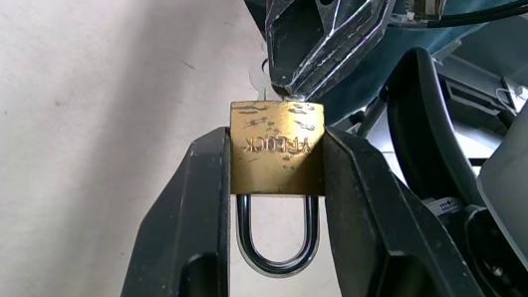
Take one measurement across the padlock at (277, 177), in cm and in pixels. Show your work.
Real size ≈ 4.1 cm
Edge pixels: (277, 102), (277, 276)
Size in the image = 276 - 102 = 174 px
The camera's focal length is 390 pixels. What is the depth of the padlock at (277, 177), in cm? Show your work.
Depth = focal length * real size / size in the image = 390 * 4.1 / 174 = 9.2 cm
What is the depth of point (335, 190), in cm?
8.1
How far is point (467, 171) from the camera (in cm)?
35.6
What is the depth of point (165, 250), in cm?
6.1
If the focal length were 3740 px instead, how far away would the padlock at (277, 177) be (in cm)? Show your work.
Depth = focal length * real size / size in the image = 3740 * 4.1 / 174 = 88.1 cm
